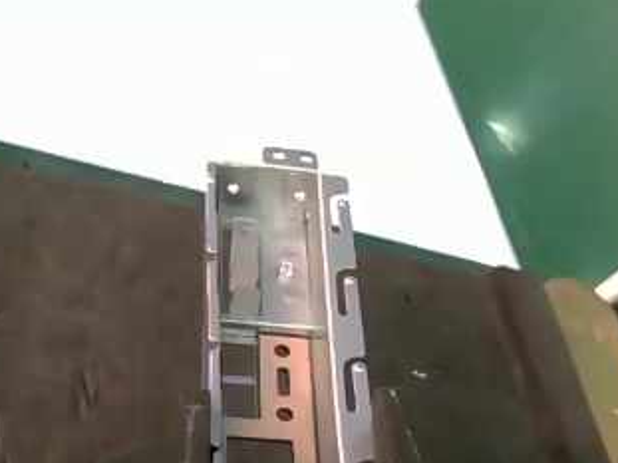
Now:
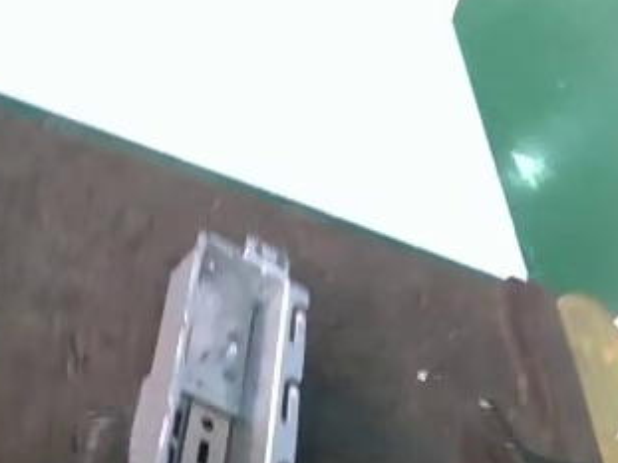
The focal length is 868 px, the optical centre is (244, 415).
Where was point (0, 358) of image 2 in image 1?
[17, 405]
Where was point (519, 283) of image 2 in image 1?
[507, 271]
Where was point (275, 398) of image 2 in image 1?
moved
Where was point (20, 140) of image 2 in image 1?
[13, 186]
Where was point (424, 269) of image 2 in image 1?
[413, 268]
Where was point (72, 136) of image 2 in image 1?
[62, 176]
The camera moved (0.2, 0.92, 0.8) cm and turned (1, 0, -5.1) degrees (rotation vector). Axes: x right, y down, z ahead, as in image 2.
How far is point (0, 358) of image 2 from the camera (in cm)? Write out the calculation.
Match in image 1: (17, 405)
Lens distortion: small
Without the rotation = (17, 405) rotated by (-1, 0, 5.1) degrees = (18, 400)
Shift in y = 400 - 358 = 42 px
Pixels from centre = 400 - 415 = -15 px
Depth = (focal length × move down - pixels from centre × move ahead) / shift = (868 × 0.92 - (-15) × 0.8) / 42 = (798.56 - (-12)) / 42 = 810.56 / 42 = 19.3 cm
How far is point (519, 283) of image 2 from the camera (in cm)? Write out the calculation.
Match in image 1: (507, 271)
Lens distortion: small
Without the rotation = (507, 271) rotated by (-1, 0, 5.1) degrees = (517, 310)
Shift in y = 310 - 283 = 27 px
Pixels from centre = 310 - 415 = -105 px
Depth = (focal length × move down - pixels from centre × move ahead) / shift = (868 × 0.92 - (-105) × 0.8) / 27 = (798.56 - (-84)) / 27 = 882.56 / 27 = 32.7 cm
